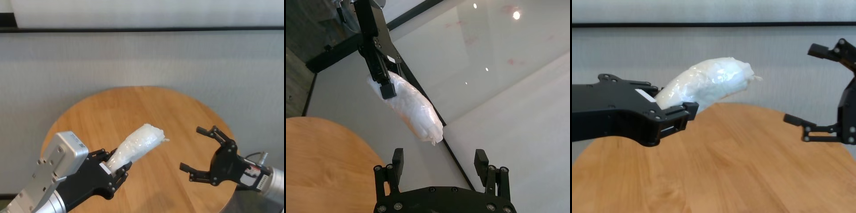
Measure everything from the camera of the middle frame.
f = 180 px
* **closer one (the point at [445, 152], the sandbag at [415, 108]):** the sandbag at [415, 108]
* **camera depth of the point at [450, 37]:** 148 cm
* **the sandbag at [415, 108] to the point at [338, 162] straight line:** 31 cm
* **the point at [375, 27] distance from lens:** 24 cm
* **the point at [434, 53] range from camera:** 140 cm
